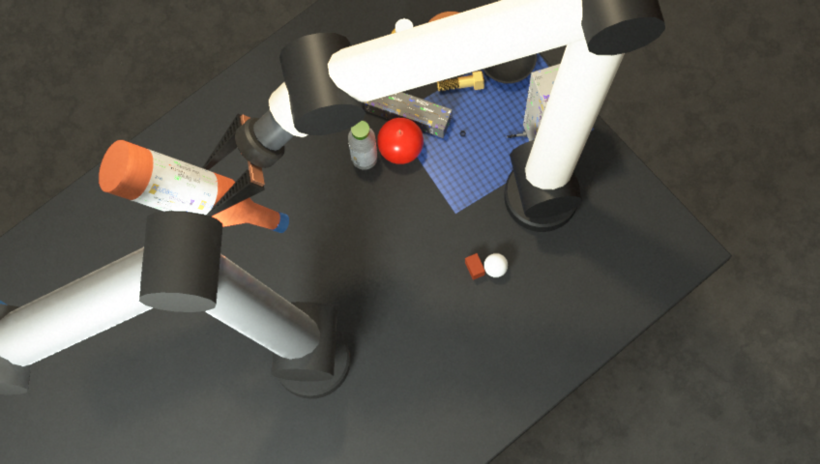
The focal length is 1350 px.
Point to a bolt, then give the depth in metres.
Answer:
[463, 82], 2.370 metres

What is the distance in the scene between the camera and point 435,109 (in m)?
2.342

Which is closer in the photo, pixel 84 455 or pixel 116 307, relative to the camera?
pixel 116 307

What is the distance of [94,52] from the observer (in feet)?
11.271

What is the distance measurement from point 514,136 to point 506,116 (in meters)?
0.044

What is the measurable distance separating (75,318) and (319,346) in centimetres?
45.0

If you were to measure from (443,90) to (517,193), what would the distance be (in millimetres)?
245

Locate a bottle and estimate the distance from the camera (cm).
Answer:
[363, 146], 225.4 cm

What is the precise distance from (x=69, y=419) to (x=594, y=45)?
3.687 feet

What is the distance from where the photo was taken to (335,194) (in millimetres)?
2338

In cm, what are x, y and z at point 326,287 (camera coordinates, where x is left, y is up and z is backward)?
(14.2, -9.4, -228.8)

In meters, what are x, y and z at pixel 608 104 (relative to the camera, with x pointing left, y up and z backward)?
(-0.497, 0.318, -3.364)

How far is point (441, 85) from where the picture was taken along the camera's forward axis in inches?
93.42

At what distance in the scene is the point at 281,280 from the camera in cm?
229.3

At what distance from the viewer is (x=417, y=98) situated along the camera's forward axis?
234.9 cm

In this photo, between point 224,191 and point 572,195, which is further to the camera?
point 572,195

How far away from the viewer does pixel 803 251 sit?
3.239 m

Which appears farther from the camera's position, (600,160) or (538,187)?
(600,160)

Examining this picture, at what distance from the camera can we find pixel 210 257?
5.497 ft
